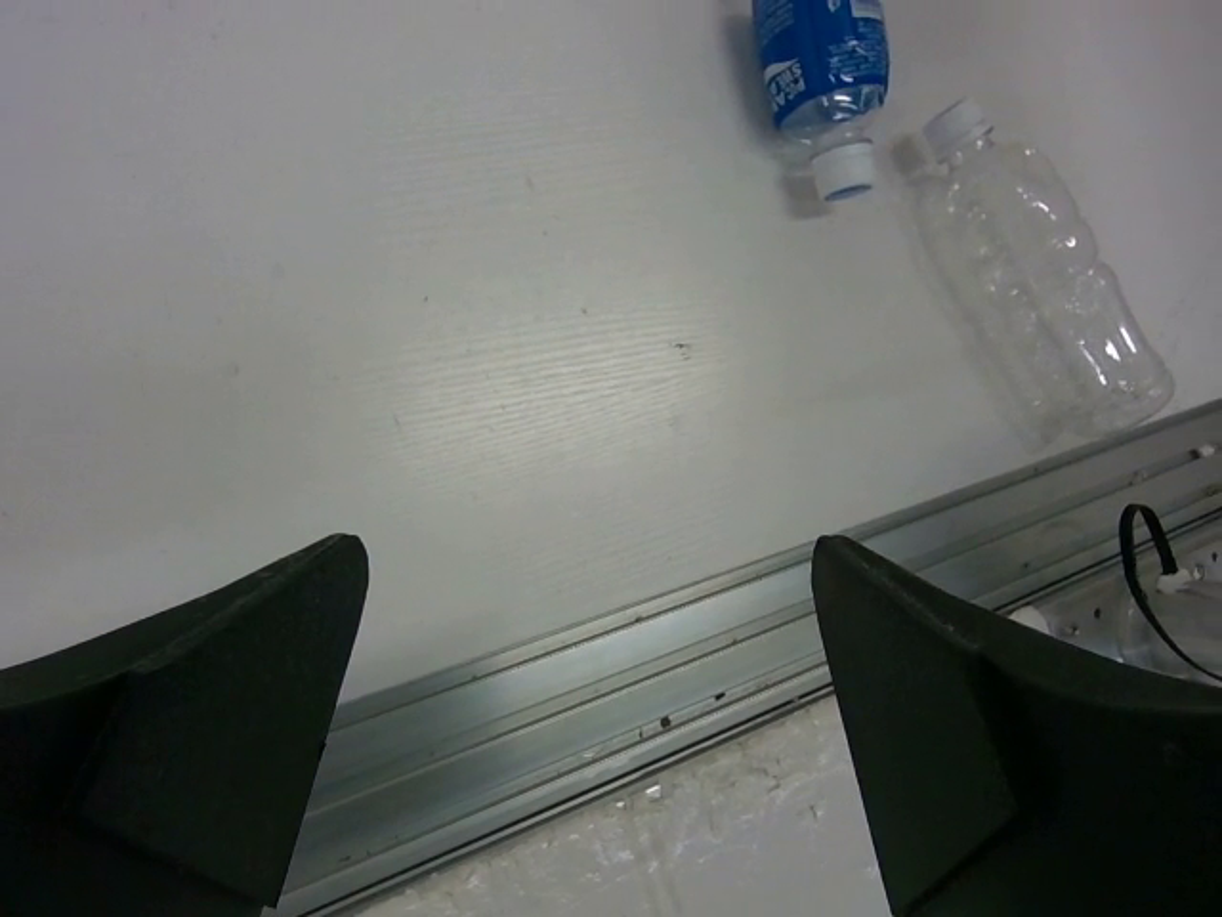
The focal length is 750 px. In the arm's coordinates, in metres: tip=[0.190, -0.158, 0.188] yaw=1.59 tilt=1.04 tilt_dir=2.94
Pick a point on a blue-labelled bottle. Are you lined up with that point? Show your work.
Blue-labelled bottle: at (825, 58)
Going straight down, the gripper lands at: (449, 553)
Error right in the picture ≈ 0.167 m
Error up in the picture ≈ 0.238 m
Picture right, in the arm's axes = (cos(yaw), sin(yaw)) = (cos(1.59), sin(1.59)) = (-0.019, 1.000)
Picture up, in the arm's axes = (-sin(yaw), cos(yaw)) = (-1.000, -0.019)
Move = error right · picture right + error up · picture up = 0.167 · (-0.019, 1.000) + 0.238 · (-1.000, -0.019) = (-0.241, 0.162) m
New position = tip + move = (0.190, -0.158) + (-0.241, 0.162) = (-0.051, 0.004) m
Distance to move = √((-0.241)² + 0.162²) = 0.290 m
Lined up (within 0.02 m)? 0.290 ≥ 0.02, so no
